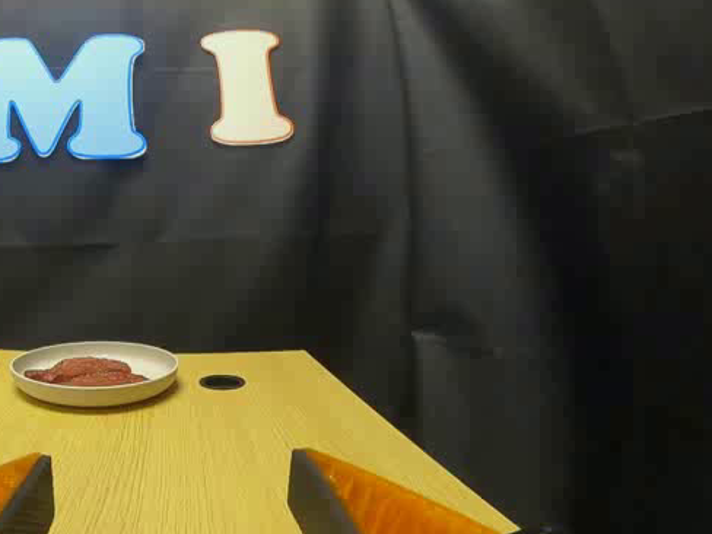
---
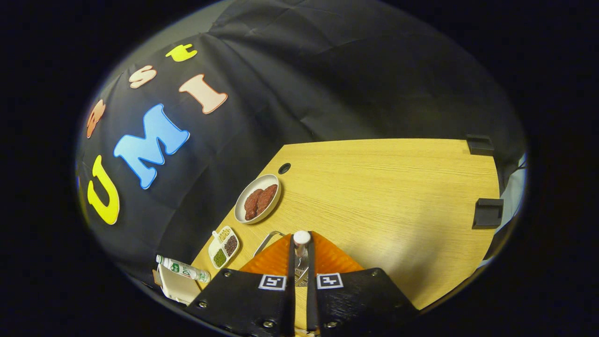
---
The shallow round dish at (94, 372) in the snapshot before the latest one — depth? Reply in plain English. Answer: That's 46.0 centimeters.
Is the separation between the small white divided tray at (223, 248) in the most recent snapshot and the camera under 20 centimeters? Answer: No.
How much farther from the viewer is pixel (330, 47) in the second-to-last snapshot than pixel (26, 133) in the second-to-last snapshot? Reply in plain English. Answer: About 24.7 centimeters.
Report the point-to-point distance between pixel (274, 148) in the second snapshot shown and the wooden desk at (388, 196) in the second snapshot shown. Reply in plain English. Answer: I get 69.5 centimeters.
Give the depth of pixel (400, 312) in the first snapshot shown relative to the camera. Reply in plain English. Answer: 90.2 centimeters, roughly.
